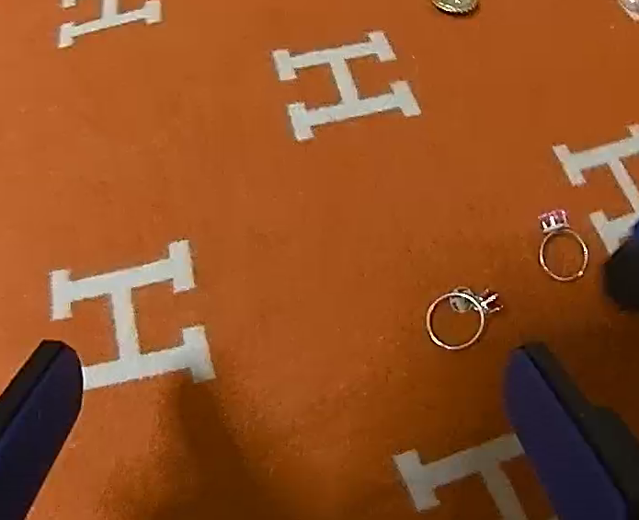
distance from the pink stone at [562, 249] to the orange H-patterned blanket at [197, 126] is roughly 13.0 centimetres
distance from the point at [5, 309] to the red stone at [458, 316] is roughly 13.8 centimetres
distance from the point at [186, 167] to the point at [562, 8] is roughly 18.2 centimetres
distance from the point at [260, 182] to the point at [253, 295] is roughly 3.9 centimetres
